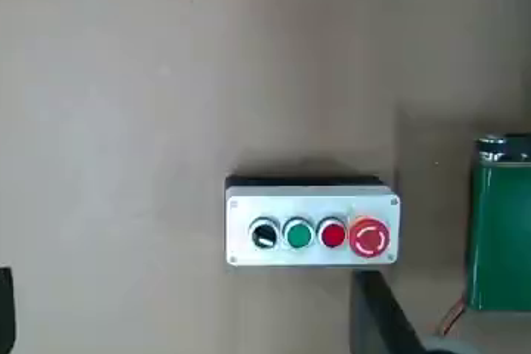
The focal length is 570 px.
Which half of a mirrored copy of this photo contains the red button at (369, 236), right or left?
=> Left
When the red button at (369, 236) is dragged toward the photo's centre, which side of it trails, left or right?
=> Right
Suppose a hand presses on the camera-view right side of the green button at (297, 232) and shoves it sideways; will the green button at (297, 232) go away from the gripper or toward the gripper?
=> Toward the gripper
